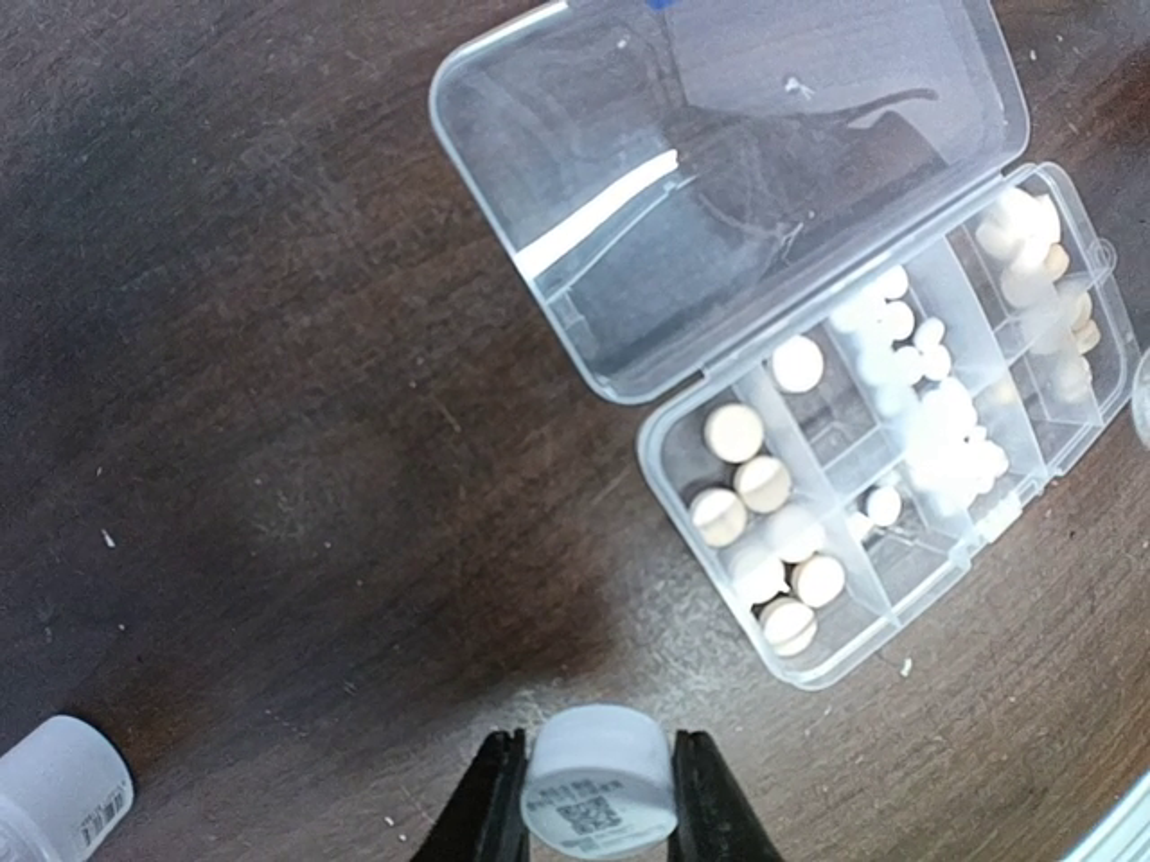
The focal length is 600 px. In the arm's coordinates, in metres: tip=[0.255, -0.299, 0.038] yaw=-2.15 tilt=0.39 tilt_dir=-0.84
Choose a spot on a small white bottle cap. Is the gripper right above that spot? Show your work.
Small white bottle cap: at (597, 800)
Spot straight below the gripper: (596, 762)
Offset right in the picture ≈ -0.001 m
Offset up in the picture ≈ 0.003 m
Picture right, in the arm's axes = (cos(yaw), sin(yaw)) = (cos(-2.15), sin(-2.15)) = (-0.547, -0.837)
Picture up, in the arm's axes = (-sin(yaw), cos(yaw)) = (0.837, -0.547)
Move = offset right × picture right + offset up × picture up = -0.001 × (-0.547, -0.837) + 0.003 × (0.837, -0.547) = (0.003, -0.001) m
Target = tip + move = (0.255, -0.299) + (0.003, -0.001) = (0.258, -0.300) m
Distance to move = √(0.003² + (-0.001)²) = 0.003 m
Lined up (within 0.02 m)? 0.003 < 0.02, so yes
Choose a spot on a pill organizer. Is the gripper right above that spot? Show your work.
Pill organizer: at (696, 175)
Spot straight below the gripper: (596, 762)
Offset right in the picture ≈ 0.023 m
Offset up in the picture ≈ 0.108 m
Picture right, in the arm's axes = (cos(yaw), sin(yaw)) = (cos(-2.15), sin(-2.15)) = (-0.547, -0.837)
Picture up, in the arm's axes = (-sin(yaw), cos(yaw)) = (0.837, -0.547)
Move = offset right × picture right + offset up × picture up = 0.023 × (-0.547, -0.837) + 0.108 × (0.837, -0.547) = (0.078, -0.078) m
Target = tip + move = (0.255, -0.299) + (0.078, -0.078) = (0.333, -0.377) m
Distance to move = √(0.078² + (-0.078)²) = 0.110 m
Lined up (within 0.02 m)? 0.110 ≥ 0.02, so no
